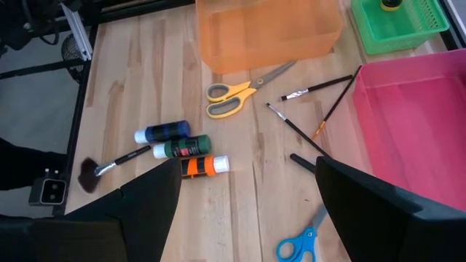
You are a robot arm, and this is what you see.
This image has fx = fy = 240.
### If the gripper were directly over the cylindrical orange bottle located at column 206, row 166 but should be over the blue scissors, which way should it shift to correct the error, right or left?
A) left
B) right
B

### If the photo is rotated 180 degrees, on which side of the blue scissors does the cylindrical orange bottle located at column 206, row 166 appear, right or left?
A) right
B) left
A

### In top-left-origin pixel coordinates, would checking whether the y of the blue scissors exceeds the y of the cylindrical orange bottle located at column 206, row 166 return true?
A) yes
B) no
A

